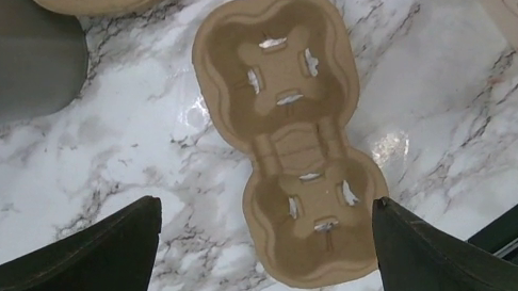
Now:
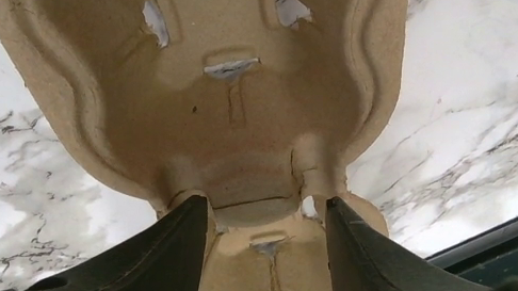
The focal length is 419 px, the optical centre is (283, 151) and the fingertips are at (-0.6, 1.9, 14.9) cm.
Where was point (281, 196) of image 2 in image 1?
[313, 147]
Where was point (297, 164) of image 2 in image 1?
[322, 134]
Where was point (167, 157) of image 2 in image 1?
[257, 135]
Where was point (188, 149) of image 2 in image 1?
[266, 127]
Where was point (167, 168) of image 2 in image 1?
[256, 140]
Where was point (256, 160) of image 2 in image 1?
[298, 127]
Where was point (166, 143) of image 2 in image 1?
[257, 130]
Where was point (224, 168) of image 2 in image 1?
[283, 132]
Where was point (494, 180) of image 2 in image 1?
[477, 170]
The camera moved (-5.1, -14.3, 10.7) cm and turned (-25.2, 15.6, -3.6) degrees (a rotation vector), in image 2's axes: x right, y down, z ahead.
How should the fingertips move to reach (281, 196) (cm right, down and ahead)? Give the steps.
In image 1: (313, 147)
Lens distortion: small
Corrected for the turn = (313, 147) rotated by (25.2, -15.6, 3.6) degrees = (199, -56)
Shift in y = -56 - 196 = -252 px
Pixels from centre = -56 - 151 = -207 px
Depth = (focal length · move down - pixels from centre · move ahead) / shift = (419 · (-14.3) - (-207) · 10.7) / (-252) = (-5991.7 - (-2214.9)) / (-252) = -3776.8 / (-252) = 15.0 cm
Right of the camera = (x - centre x) · depth / focal length = (281 - 283) · 15.0 / 419 = -0.1 cm
Down from the camera = (y - centre y) · depth / focal length = (196 - 151) · 15.0 / 419 = 1.6 cm
From the fingertips = (right, down, depth) - fingertips = (-0.1, 1.6, 15.0) - (-0.6, 1.9, 14.9) = (0.5, -0.3, 0.1) cm
Between the fingers? yes
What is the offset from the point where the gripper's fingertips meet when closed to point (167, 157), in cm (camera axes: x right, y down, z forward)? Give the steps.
In image 1: (257, 135)
Lens distortion: small
Corrected for the turn = (257, 135) rotated by (25.2, -15.6, 3.6) degrees = (132, -81)
Shift in y = -81 - 157 = -238 px
Pixels from centre = -81 - 151 = -232 px
Depth = (focal length · move down - pixels from centre · move ahead) / shift = (419 · (-14.3) - (-232) · 10.7) / (-238) = (-5991.7 - (-2482.4)) / (-238) = -3509.3 / (-238) = 14.7 cm
Right of the camera = (x - centre x) · depth / focal length = (167 - 283) · 14.7 / 419 = -4.1 cm
Down from the camera = (y - centre y) · depth / focal length = (157 - 151) · 14.7 / 419 = 0.2 cm
From the fingertips = (right, down, depth) - fingertips = (-4.1, 0.2, 14.7) - (-0.6, 1.9, 14.9) = (-3.5, -1.7, -0.2) cm
Between the fingers? maybe
